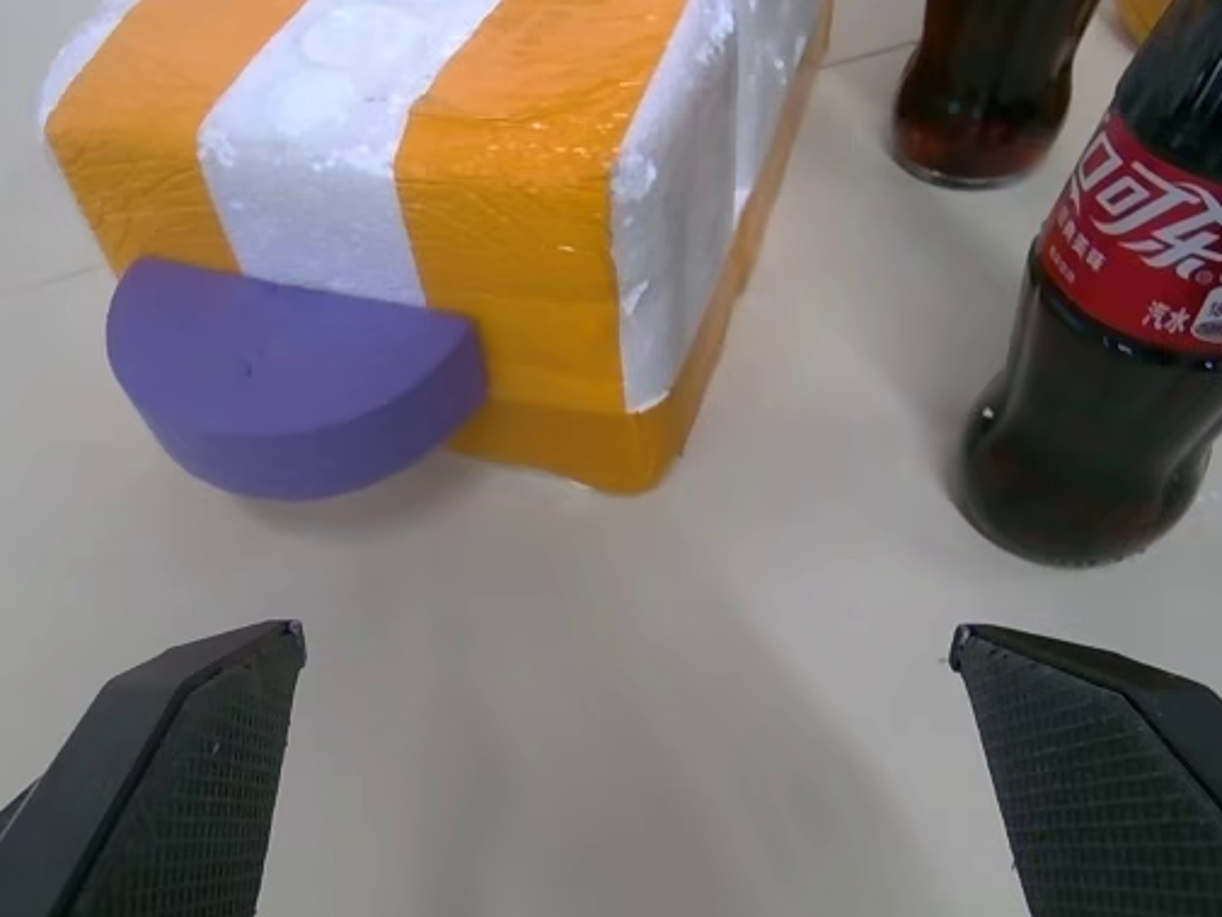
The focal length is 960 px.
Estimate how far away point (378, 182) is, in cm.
20.1
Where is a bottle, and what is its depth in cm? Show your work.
Position in the image: (986, 83)
Edge pixels: (912, 61), (1068, 105)
Apparent span = sqrt((1068 - 912)^2 + (105 - 61)^2) = 162 px
Physical span ≈ 5.2 cm
Depth = focal length * physical span / apparent span = 960 * 5.2 / 162 = 30.8 cm
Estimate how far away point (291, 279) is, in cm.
23.7
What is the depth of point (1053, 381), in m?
0.203
